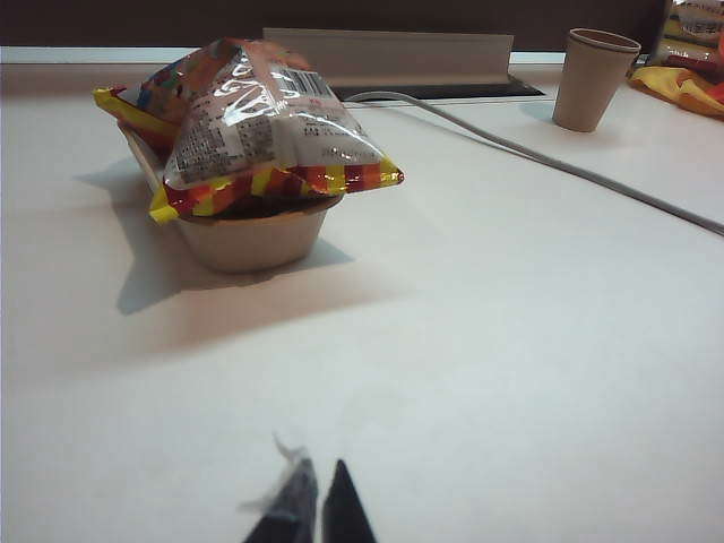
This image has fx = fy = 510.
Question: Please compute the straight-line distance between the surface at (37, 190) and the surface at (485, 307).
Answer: 32.8 cm

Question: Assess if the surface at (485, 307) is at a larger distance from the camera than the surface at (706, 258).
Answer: no

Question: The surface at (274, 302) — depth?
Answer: 30.9 cm

